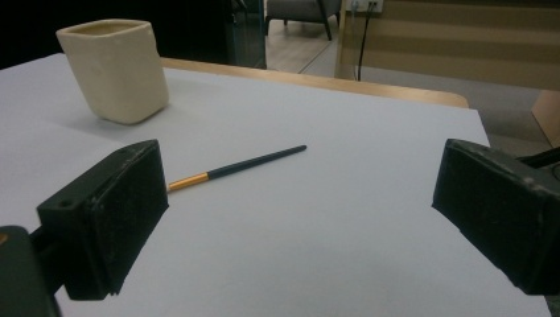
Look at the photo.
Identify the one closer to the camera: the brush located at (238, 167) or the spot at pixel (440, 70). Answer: The brush located at (238, 167) sits closer.
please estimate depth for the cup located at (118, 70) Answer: Roughly 0.316 m.
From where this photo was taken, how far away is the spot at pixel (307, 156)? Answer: The camera is 0.299 m from the spot at pixel (307, 156).
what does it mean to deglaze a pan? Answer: adding liquid to loosen the browned bits
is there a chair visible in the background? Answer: Yes, part of a chair is visible at the top of the image.
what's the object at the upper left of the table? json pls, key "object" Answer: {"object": "cream-colored cup"}
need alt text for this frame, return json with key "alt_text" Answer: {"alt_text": "Wrist camera view of a white tabletop with a few items on it, framed by two dark gripper fingers"}
